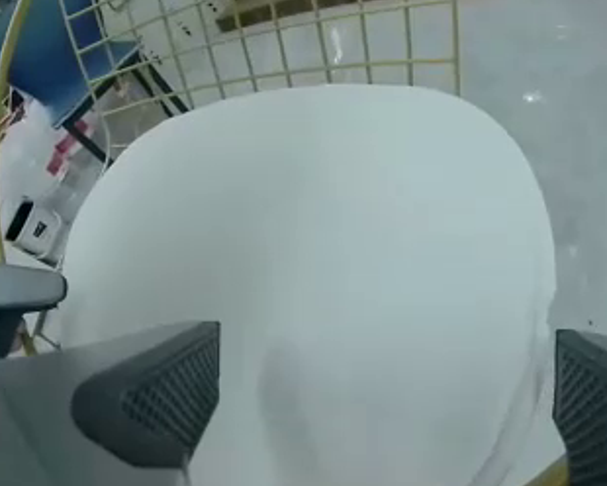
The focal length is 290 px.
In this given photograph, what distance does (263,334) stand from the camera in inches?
6.69

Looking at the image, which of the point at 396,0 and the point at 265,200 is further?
the point at 396,0

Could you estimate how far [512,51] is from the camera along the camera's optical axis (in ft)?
2.381

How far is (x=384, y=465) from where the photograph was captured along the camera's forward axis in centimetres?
11.3

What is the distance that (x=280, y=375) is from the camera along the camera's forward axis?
0.510 feet

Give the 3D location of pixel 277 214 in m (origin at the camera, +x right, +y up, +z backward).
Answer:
(-0.017, 0.018, -0.194)

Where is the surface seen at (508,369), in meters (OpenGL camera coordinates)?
(0.078, -0.055, -0.098)

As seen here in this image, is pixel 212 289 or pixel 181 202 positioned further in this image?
pixel 181 202

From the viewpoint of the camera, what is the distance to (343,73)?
990mm

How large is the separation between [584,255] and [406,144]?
1.954ft

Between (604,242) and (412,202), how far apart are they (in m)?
0.640

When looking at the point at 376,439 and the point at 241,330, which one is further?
the point at 241,330

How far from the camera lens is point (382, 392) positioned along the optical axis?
0.408 feet

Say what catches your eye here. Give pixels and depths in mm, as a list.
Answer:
- cushion [341,269]: 157 mm

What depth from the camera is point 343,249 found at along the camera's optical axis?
16.1 centimetres

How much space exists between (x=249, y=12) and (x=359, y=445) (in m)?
2.023

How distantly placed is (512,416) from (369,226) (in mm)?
112

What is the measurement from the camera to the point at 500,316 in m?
0.106
